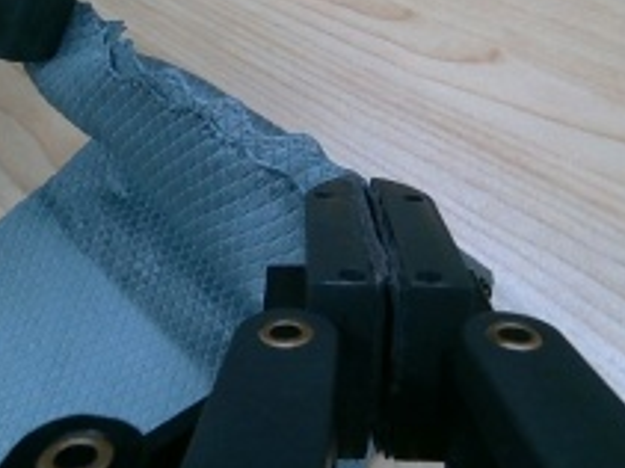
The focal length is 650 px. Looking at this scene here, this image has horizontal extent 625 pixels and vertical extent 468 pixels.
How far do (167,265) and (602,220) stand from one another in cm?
11.2

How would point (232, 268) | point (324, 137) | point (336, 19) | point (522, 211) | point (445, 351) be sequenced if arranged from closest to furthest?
point (445, 351) < point (232, 268) < point (522, 211) < point (324, 137) < point (336, 19)

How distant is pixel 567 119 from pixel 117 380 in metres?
0.138

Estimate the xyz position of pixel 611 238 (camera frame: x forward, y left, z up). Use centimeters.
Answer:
(15.9, -7.4, -0.1)

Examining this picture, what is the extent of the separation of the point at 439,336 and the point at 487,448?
0.014m

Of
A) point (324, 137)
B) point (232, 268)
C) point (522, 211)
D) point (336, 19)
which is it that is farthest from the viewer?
point (336, 19)

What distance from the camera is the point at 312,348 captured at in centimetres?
6.9

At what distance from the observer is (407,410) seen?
0.080 meters

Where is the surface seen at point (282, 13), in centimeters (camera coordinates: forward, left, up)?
(22.0, 1.0, 7.6)

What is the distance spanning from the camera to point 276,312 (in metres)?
0.076

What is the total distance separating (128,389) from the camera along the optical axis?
0.499ft

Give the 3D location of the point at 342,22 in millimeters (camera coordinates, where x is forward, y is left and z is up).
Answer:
(213, -10, 71)

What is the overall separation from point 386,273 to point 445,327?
1.1 cm

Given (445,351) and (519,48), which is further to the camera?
(519,48)

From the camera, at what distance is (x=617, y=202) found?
164mm

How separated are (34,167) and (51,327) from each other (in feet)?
0.187

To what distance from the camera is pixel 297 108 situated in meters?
0.196

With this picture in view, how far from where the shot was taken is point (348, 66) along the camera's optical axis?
0.202 meters

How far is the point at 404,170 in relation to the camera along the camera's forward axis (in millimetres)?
178

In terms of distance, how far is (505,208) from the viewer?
16.7 cm

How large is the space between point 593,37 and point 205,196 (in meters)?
0.134

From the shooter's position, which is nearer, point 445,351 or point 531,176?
point 445,351
